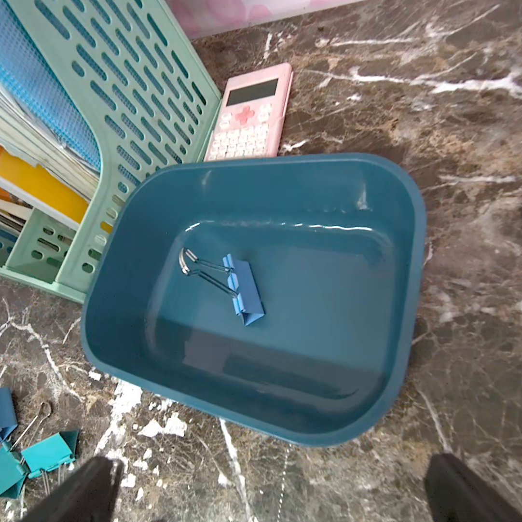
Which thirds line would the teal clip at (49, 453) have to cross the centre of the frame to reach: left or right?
Right.

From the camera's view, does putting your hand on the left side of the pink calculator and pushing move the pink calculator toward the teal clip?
No.

